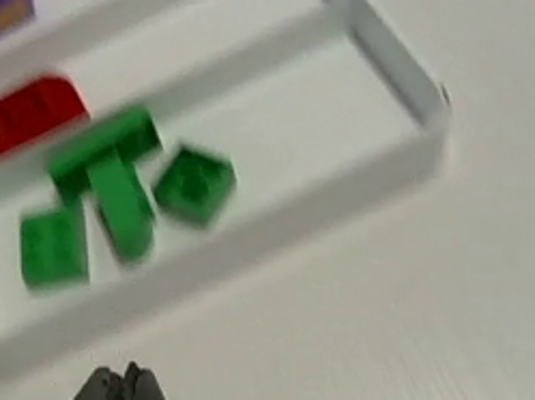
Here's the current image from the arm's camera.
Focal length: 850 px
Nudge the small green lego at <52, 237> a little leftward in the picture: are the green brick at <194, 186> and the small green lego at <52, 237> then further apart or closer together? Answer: further apart
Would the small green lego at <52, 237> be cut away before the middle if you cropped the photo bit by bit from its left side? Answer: yes
